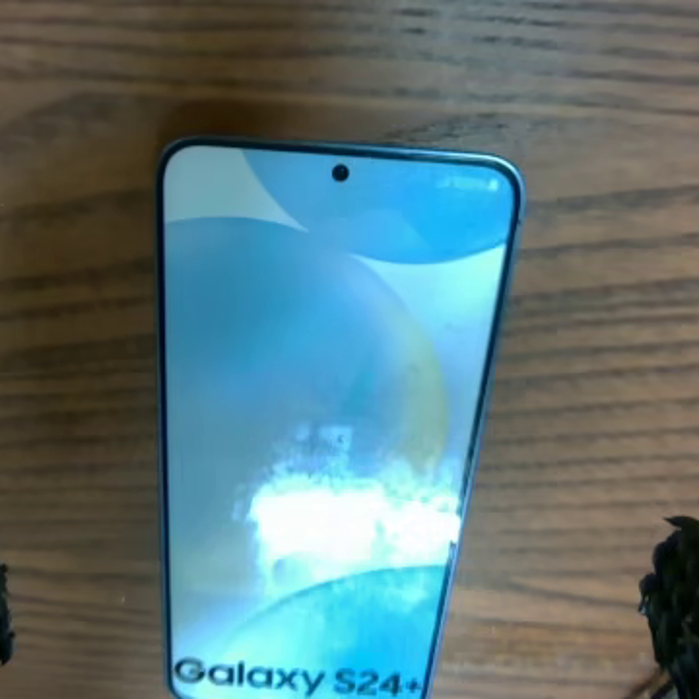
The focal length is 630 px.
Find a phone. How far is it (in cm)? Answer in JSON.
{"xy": [336, 245], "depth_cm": 13.0}
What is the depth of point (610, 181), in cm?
13.5
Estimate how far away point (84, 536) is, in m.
0.170
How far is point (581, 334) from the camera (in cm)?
14.8
